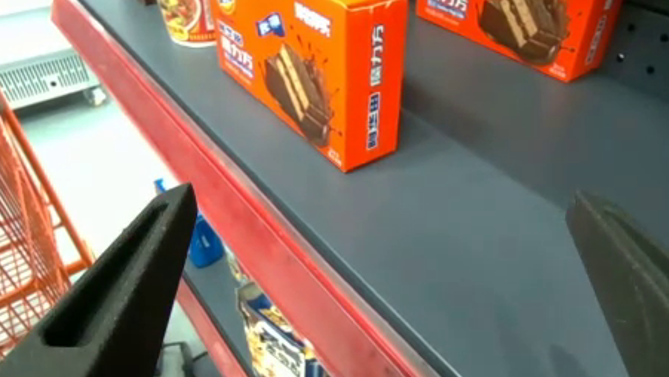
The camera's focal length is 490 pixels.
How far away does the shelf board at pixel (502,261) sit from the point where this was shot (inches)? 10.4
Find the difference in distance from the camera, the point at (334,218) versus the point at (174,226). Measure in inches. 7.3
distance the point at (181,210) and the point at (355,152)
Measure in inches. 8.4
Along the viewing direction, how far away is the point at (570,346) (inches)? 8.8
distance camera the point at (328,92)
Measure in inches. 12.2
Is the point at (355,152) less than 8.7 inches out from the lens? no
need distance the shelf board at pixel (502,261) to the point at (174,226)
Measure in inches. 8.0
